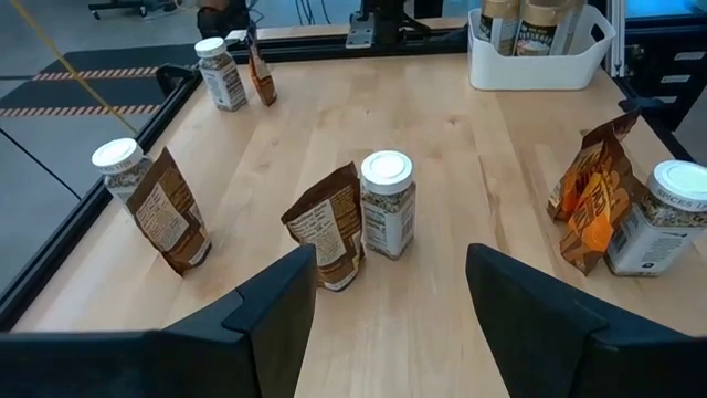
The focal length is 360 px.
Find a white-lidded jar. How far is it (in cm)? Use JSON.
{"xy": [389, 187], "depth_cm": 29.8}
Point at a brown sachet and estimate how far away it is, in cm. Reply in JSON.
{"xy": [323, 217], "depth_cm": 29.6}
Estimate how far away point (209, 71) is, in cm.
55.5
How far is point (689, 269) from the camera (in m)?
0.331
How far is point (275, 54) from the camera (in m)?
0.708
